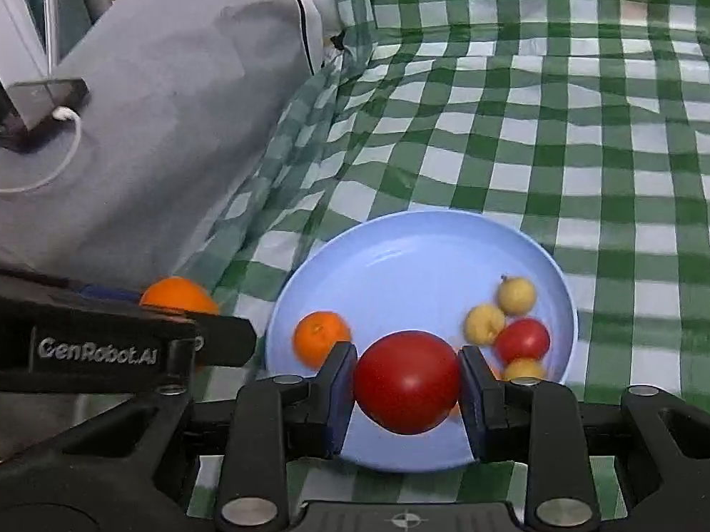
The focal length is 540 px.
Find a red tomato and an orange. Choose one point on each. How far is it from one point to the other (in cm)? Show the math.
Red tomato: at (406, 379), depth: about 12.5 cm
Orange: at (323, 328), depth: about 32.8 cm
Offset across the image: about 5.8 cm
Depth offset = 32.8 - 12.5 = 20.3 cm
Straight-line distance = sqrt(offset across the image^2 + depth offset^2) = sqrt(5.8^2 + 20.3^2) = 21.1 cm
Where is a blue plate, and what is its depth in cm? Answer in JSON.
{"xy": [410, 270], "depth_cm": 37.8}
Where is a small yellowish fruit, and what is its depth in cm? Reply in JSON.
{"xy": [485, 321], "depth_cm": 32.1}
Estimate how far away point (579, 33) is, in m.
0.567
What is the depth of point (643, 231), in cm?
37.3
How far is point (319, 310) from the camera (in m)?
0.361
